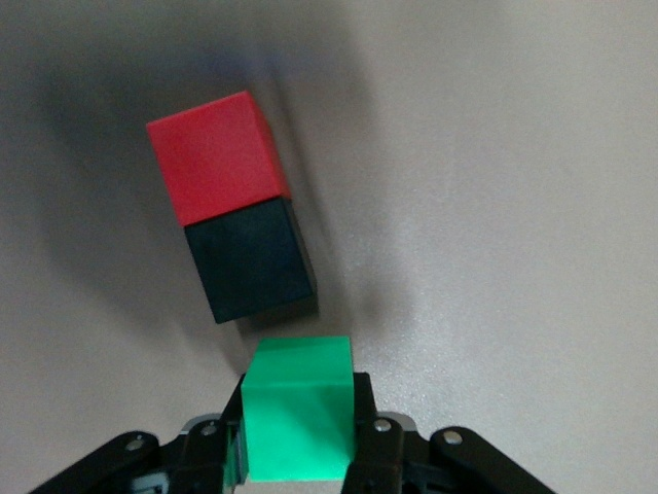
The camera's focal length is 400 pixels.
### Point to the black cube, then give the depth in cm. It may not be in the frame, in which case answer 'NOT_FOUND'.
<252, 256>, 12.8 centimeters

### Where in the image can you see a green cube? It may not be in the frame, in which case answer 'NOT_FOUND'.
<300, 422>

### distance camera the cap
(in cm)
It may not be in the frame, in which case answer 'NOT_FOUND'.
NOT_FOUND

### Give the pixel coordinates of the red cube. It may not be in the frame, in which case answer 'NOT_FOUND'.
<216, 153>

